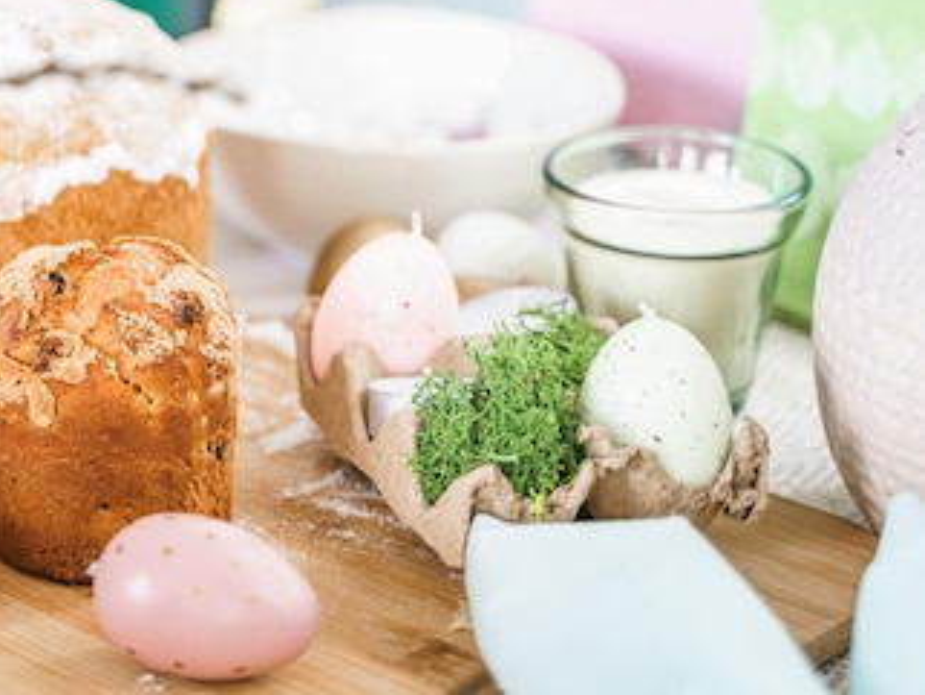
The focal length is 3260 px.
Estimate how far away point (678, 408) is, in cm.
95.0
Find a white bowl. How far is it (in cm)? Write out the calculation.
Pixel: (396, 116)
Edges: (217, 134), (620, 93)
Size in the image = √((620 - 217)² + (134 - 93)²) = 405 px
Real size ≈ 15.3 cm
Distance from the camera = focal length × real size / size in the image = 3260 × 15.3 / 405 = 123.2 cm
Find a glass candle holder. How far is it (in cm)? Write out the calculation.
Pixel: (678, 232)
Edges: (557, 148), (773, 295)
Size in the image = √((773 - 557)² + (295 - 148)²) = 261 px
Real size ≈ 8.6 cm
Distance from the camera = focal length × real size / size in the image = 3260 × 8.6 / 261 = 107.4 cm
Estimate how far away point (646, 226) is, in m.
1.057
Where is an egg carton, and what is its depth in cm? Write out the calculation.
Pixel: (491, 488)
Edges: (306, 413), (762, 506)
Size in the image = √((762 - 306)² + (506 - 413)²) = 465 px
Real size ≈ 13.6 cm
Distance from the camera = focal length × real size / size in the image = 3260 × 13.6 / 465 = 95.3 cm
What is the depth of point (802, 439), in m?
1.074
